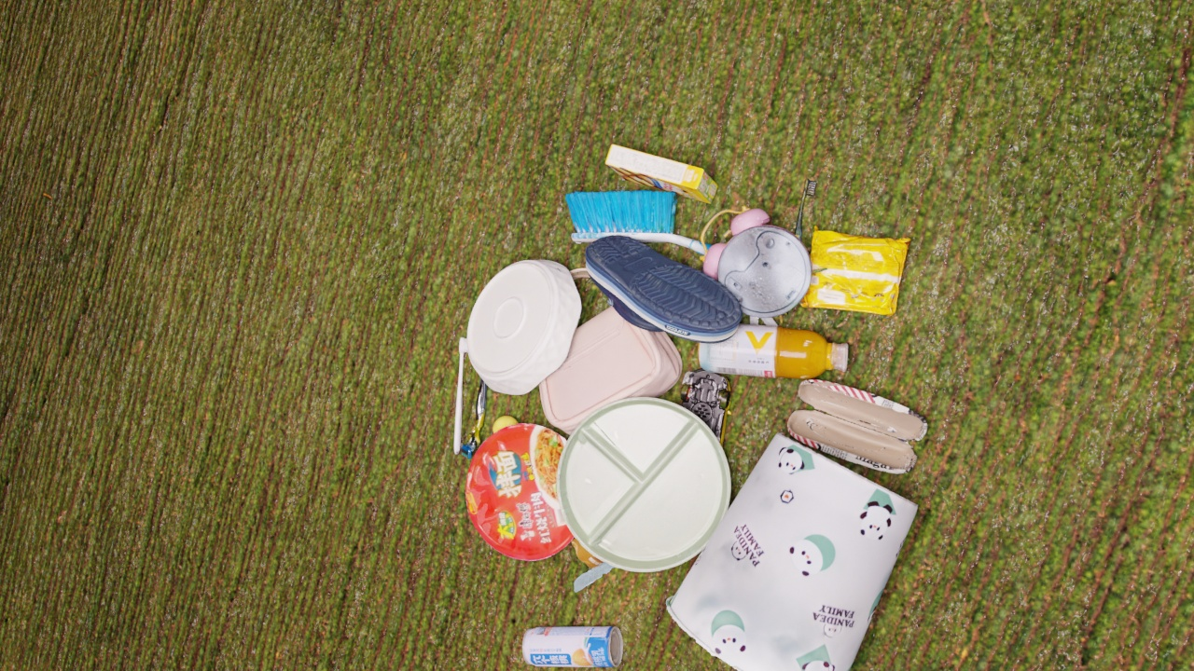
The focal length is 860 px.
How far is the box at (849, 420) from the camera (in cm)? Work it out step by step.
Edges: (788, 417), (916, 459)
Physical size across the view ~ 16.9 cm
Apparent size = sqrt((916 - 788)**2 + (459 - 417)**2) = 135 px
Depth = focal length * physical size / apparent size = 860 * 16.9 / 135 = 107.7 cm
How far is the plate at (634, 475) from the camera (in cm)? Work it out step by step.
Edges: (644, 397), (644, 573)
Physical size across the view ~ 23.2 cm
Apparent size = 573 - 397 = 176 px
Depth = focal length * physical size / apparent size = 860 * 23.2 / 176 = 113.4 cm
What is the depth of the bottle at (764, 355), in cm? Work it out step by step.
Edges: (698, 347), (847, 356)
Physical size across the view ~ 19.5 cm
Apparent size = sqrt((847 - 698)**2 + (356 - 347)**2) = 149 px
Depth = focal length * physical size / apparent size = 860 * 19.5 / 149 = 112.6 cm
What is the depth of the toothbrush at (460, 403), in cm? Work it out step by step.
Edges: (463, 337), (457, 454)
Physical size across the view ~ 18.0 cm
Apparent size = sqrt((463 - 457)**2 + (454 - 337)**2) = 117 px
Depth = focal length * physical size / apparent size = 860 * 18.0 / 117 = 132.3 cm
